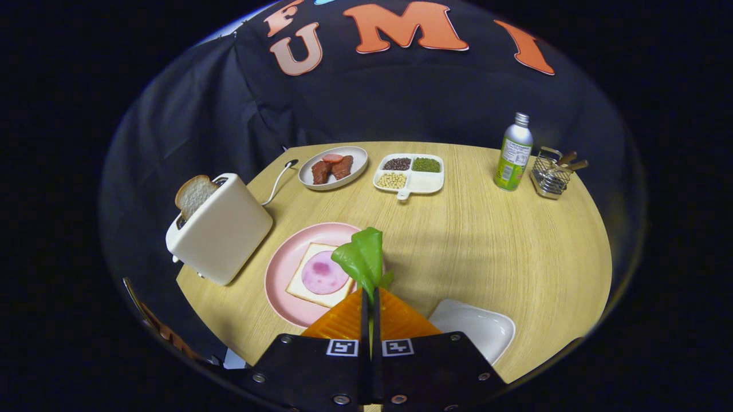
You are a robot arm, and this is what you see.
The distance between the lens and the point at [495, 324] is 6.8 inches.
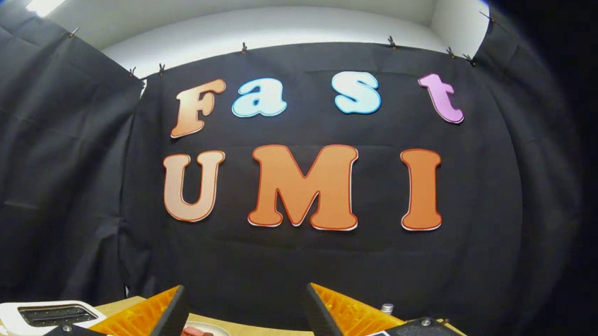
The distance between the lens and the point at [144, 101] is 50.6 inches.
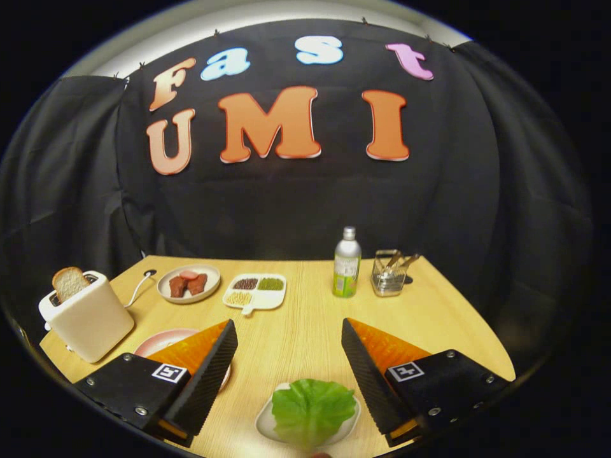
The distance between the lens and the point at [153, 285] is 21.2 inches.
